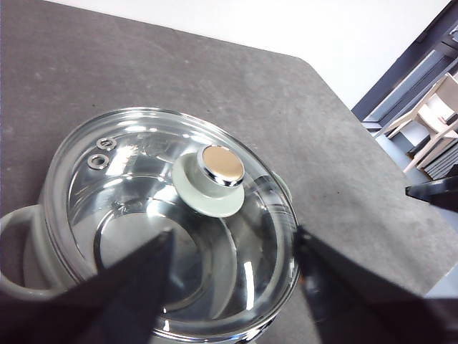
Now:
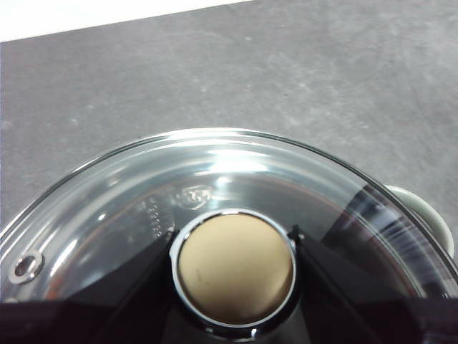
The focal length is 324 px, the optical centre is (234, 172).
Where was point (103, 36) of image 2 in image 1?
[67, 15]
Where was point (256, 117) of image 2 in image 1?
hidden
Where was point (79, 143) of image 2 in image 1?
[41, 94]
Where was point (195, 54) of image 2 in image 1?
[144, 57]
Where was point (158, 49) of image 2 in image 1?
[115, 43]
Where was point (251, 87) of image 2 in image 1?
[184, 97]
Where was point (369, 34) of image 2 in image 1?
[269, 90]
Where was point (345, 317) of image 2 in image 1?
on the gripper
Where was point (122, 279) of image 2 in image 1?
on the gripper
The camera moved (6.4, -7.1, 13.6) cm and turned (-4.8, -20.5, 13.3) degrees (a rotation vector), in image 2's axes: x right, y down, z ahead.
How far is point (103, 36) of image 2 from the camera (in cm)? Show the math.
Same point in image 1: (67, 15)
Lens distortion: small
Without the rotation = (67, 15) rotated by (4.8, 20.5, -13.3) degrees = (161, 29)
Disparity in x = 161 - 103 = 58 px
Pixels from centre = 161 - 234 = -73 px
Depth = (focal length * move right - pixels from centre * move ahead) / disparity = (324 * 6.4 - (-73) * 13.6) / 58 = (2073.6 - (-992.8)) / 58 = 3066.4 / 58 = 52.9 cm
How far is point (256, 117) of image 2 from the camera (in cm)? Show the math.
Same point in image 1: hidden, so can't triangulate
Depth: about 43.8 cm
